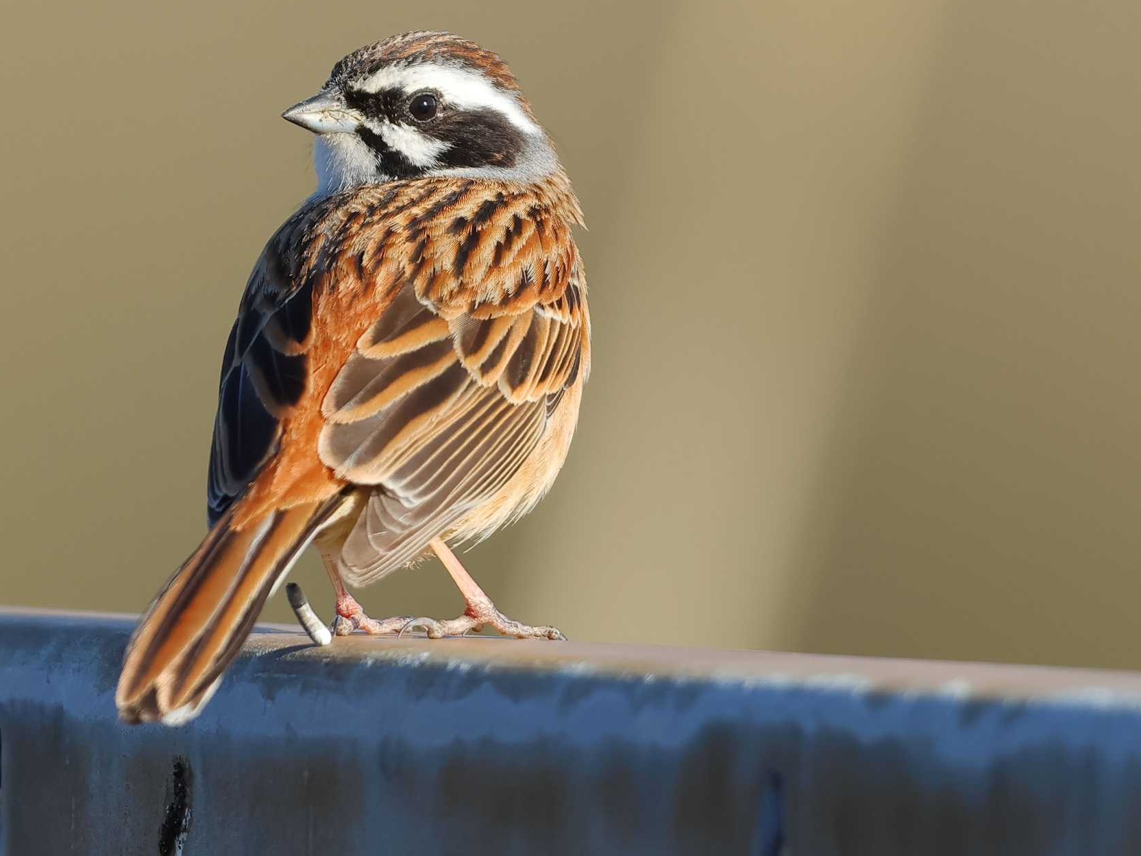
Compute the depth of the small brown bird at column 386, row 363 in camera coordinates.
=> Measured from the camera, the small brown bird at column 386, row 363 is 39.5 centimeters away.
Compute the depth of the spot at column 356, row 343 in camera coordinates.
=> Measured from the camera, the spot at column 356, row 343 is 39.8 centimeters away.
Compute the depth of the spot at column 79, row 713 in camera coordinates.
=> Measured from the camera, the spot at column 79, row 713 is 29.8 centimeters away.
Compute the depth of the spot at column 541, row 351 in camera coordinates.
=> Measured from the camera, the spot at column 541, row 351 is 44.2 centimeters away.
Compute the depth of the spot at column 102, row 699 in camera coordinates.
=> Measured from the camera, the spot at column 102, row 699 is 29.9 centimeters away.
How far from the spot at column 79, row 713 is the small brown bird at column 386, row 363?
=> Going straight from the small brown bird at column 386, row 363 to the spot at column 79, row 713 covers 10.9 centimeters.
